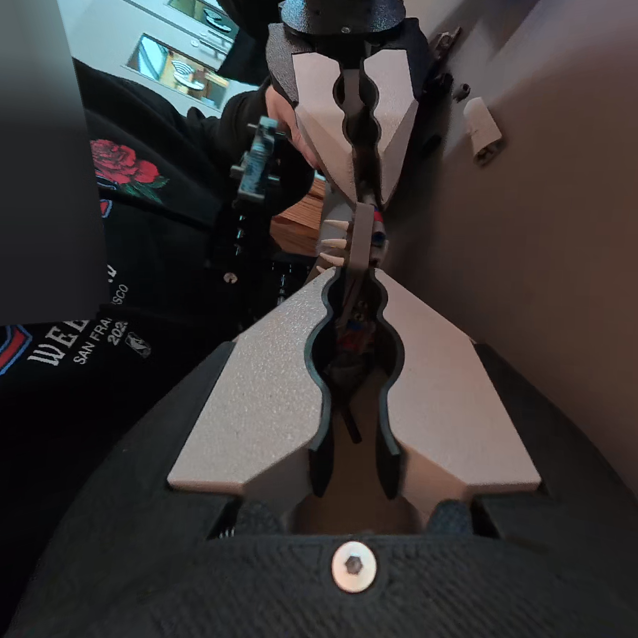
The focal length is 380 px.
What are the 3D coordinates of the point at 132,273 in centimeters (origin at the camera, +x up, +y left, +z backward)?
(3.0, 12.0, -25.8)

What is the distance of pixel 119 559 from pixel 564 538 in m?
0.07

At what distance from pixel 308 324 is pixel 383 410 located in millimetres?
34

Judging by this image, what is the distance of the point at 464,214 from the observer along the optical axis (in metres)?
0.16

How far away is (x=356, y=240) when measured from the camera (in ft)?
0.47

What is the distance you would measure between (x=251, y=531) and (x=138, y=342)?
21.1 centimetres

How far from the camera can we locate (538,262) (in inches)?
4.64

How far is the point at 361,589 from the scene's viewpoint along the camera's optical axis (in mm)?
50

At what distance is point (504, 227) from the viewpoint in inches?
5.40

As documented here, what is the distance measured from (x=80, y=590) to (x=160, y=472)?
17 millimetres

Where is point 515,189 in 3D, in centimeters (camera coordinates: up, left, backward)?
(5.0, -7.6, -13.7)

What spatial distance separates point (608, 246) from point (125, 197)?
28.1 centimetres

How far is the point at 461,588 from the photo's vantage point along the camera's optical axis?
0.05 meters

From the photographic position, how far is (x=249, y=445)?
0.236 feet

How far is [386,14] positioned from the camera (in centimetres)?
20.8

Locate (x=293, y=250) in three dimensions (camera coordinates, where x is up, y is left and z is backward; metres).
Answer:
(0.153, 0.054, -0.835)

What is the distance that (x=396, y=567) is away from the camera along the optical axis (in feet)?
0.17
